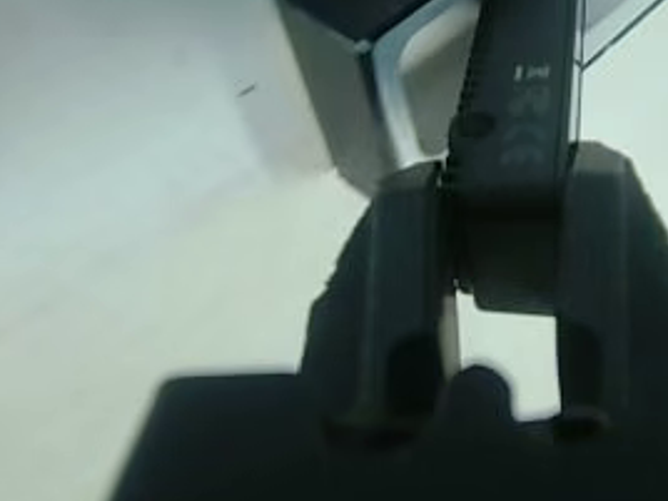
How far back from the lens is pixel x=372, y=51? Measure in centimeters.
11.5
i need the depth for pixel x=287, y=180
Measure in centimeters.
15.6
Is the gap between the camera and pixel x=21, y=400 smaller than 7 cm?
nope
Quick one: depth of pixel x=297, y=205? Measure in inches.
6.5
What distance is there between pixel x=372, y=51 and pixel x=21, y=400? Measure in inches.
3.4
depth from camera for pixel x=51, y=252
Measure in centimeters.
13.0
